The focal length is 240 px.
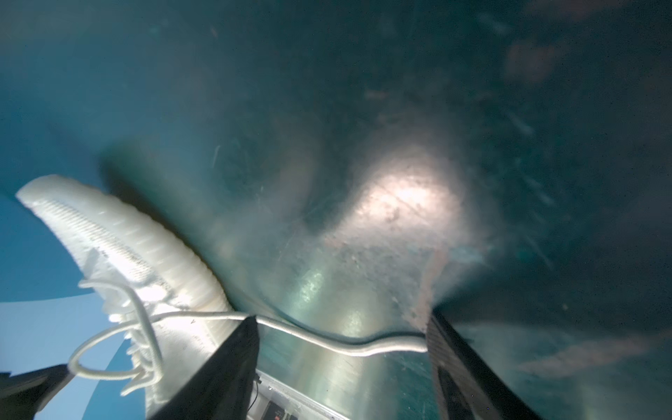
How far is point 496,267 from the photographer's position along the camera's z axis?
0.213 ft

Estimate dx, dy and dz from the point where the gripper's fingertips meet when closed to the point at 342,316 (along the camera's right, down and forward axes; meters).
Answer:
(0.002, 0.013, 0.035)

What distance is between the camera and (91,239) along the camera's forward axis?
0.460ft

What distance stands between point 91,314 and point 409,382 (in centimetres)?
84.0

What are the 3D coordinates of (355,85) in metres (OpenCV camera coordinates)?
(0.003, -0.022, 0.051)

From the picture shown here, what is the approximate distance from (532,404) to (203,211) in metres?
0.173

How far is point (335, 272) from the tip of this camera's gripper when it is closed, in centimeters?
2.0

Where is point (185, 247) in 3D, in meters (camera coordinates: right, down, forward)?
(-0.107, 0.036, 0.164)

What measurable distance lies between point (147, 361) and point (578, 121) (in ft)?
0.875

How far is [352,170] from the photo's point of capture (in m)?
0.065

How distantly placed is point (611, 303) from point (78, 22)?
0.169 metres

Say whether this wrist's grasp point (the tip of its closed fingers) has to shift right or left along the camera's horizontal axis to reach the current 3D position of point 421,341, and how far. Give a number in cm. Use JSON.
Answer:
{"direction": "right", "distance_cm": 3.9}

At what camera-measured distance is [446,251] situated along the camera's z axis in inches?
2.73

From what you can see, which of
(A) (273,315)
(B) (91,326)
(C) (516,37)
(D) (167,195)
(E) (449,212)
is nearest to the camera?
(C) (516,37)

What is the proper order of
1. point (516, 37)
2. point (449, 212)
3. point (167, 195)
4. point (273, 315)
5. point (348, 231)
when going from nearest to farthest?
point (516, 37) → point (449, 212) → point (348, 231) → point (167, 195) → point (273, 315)

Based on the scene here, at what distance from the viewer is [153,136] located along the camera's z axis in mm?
98

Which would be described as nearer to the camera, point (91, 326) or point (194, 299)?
point (194, 299)

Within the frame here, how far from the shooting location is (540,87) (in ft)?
0.127

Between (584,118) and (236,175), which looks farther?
(236,175)

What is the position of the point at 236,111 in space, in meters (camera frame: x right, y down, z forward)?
(-0.030, -0.022, 0.070)

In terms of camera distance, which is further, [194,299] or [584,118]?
[194,299]

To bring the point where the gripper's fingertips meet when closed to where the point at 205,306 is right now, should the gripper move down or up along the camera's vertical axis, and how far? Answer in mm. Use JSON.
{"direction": "down", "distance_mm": 29}

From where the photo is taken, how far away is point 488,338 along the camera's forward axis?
0.087m

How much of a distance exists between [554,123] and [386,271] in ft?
0.208

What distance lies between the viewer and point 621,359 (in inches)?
2.63

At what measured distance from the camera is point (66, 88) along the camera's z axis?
0.340 feet

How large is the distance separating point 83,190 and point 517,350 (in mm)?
220
